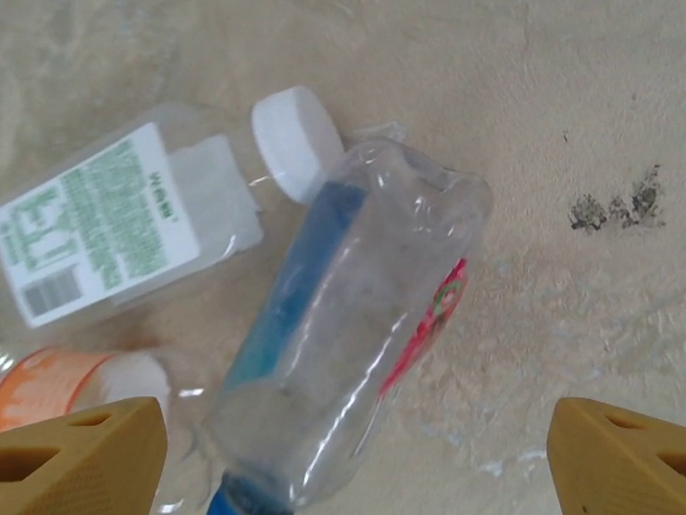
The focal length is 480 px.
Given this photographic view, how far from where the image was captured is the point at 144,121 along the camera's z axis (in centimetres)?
17.6

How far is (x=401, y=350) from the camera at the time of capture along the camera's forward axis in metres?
0.145

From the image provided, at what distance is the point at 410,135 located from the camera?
0.185 meters

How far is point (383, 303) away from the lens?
5.82 inches

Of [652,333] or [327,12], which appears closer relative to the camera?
[652,333]

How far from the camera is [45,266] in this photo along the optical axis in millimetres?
196

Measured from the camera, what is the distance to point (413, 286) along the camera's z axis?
0.479 feet

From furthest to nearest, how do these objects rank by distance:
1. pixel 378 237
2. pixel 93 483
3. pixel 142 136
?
1. pixel 142 136
2. pixel 378 237
3. pixel 93 483

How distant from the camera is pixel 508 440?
0.184 meters

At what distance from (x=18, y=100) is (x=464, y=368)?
25.5cm

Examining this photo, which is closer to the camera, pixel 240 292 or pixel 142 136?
pixel 142 136

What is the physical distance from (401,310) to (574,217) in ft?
0.247

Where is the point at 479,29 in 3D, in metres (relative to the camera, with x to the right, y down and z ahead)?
(0.050, -0.084, 0.173)

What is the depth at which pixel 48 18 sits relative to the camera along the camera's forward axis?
0.238 m

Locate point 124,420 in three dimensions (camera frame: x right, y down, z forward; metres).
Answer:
(-0.037, 0.027, 0.082)

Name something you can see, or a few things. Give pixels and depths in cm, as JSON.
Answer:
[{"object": "white-capped bottle", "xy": [111, 220], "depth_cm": 18.5}, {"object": "blue-capped bottle", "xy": [338, 349], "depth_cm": 15.2}]

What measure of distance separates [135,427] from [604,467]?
0.078 metres

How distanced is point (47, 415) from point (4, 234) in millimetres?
77
